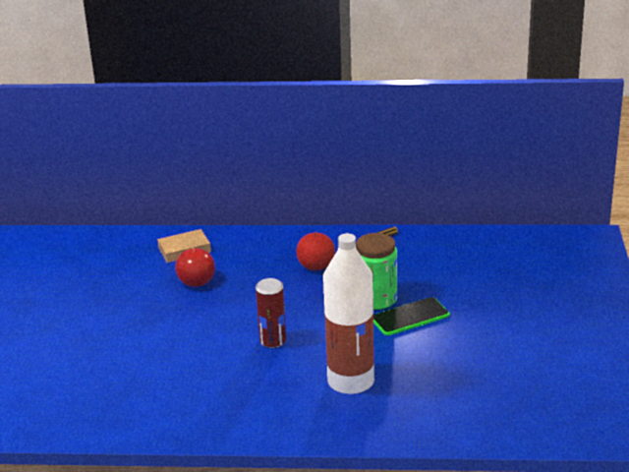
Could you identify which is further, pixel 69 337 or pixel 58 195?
pixel 58 195

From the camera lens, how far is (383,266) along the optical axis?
95.45 inches

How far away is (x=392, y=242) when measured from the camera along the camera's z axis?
2.440m

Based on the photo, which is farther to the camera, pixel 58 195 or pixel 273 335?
pixel 58 195

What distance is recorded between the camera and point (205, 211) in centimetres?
297.0

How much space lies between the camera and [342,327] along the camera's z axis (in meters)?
2.176

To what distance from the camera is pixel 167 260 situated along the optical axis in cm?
266.5

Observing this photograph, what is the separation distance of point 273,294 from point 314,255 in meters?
0.277

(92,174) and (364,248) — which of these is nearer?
(364,248)

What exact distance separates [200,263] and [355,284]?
1.677ft

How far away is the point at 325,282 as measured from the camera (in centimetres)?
215.4

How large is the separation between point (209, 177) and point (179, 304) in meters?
0.485

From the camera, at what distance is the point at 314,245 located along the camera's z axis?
8.441 feet

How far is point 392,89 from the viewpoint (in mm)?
2770

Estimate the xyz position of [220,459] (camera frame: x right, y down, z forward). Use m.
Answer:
(-0.164, 0.392, 2.124)

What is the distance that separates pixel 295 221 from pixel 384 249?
0.583m

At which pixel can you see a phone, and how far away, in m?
(410, 316), 2.443 m

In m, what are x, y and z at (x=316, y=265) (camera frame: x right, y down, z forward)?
(0.005, 0.064, 2.583)

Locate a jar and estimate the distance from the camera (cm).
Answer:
(380,265), 242.1 cm
